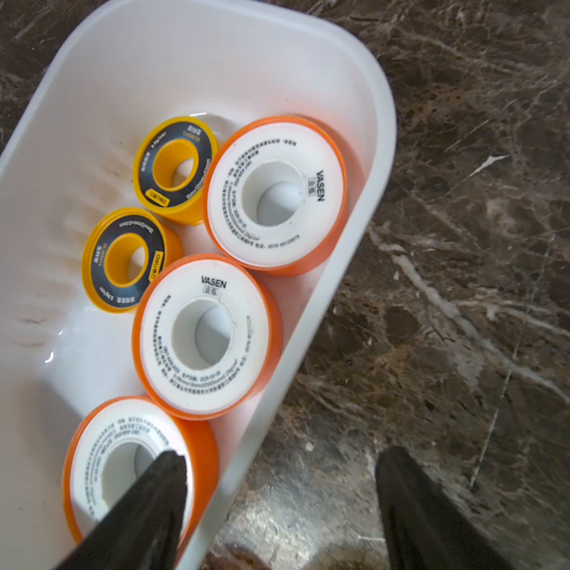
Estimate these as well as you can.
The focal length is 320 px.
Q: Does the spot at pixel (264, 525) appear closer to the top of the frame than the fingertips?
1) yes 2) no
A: 2
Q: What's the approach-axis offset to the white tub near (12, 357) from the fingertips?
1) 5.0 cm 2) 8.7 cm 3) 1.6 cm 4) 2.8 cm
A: 2
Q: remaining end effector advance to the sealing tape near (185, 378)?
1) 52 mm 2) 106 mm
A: 1
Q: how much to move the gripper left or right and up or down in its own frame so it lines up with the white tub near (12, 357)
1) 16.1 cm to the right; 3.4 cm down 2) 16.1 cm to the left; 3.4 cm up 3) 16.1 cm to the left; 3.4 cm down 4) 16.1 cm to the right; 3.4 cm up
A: 3
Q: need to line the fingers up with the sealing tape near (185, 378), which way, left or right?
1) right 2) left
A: 2
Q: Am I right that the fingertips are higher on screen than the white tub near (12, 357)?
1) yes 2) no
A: 2
